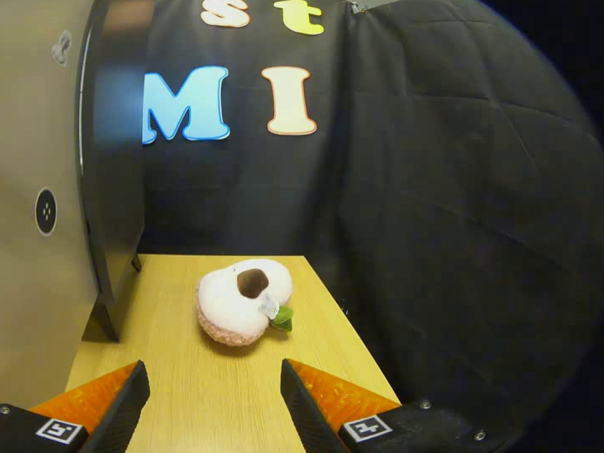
**Question:** How far into the scene is the wooden tabletop @ (212,406), counting from the camera? I need it in meters. Roughly is fine. Not visible? Then just say "not visible".
**Answer:** 0.26 m

**Question:** Can you tell how far the point at (305,125) is from the camera? I need it in meters. Roughly is fine.
**Answer:** 0.81 m

